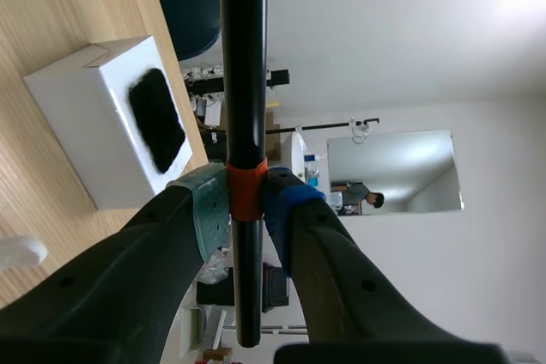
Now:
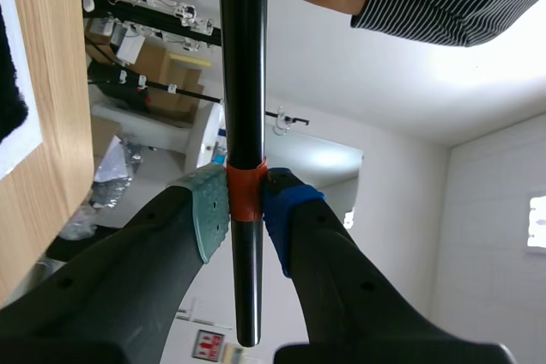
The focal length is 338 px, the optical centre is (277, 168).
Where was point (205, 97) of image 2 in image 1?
[283, 130]
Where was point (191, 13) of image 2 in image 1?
hidden
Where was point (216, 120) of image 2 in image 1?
[299, 148]
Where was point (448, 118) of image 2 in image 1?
[530, 65]
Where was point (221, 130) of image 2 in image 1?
[306, 157]
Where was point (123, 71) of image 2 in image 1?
[213, 133]
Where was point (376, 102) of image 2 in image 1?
[443, 79]
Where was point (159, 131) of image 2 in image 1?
hidden
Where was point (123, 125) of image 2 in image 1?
hidden
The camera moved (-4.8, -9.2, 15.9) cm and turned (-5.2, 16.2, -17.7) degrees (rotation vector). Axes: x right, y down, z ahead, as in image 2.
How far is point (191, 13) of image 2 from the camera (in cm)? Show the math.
In image 1: hidden, so can't triangulate
Estimated depth ≈ 152.2 cm
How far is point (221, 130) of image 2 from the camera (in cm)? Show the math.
In image 1: (306, 157)
Lens distortion: small
Corrected for the turn = (306, 157) rotated by (5.2, -16.2, 17.7) degrees = (218, 121)
Shift in y = 121 - 130 = -9 px, too small to triangulate
Estimated depth ≈ 233.8 cm
